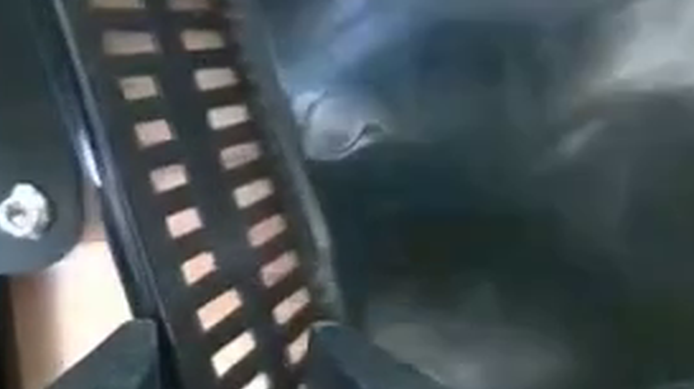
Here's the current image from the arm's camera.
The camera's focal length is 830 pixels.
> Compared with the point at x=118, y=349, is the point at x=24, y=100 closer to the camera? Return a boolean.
false
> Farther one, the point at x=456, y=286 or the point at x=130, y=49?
the point at x=456, y=286
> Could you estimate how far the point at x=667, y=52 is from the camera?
roughly 0.149 metres
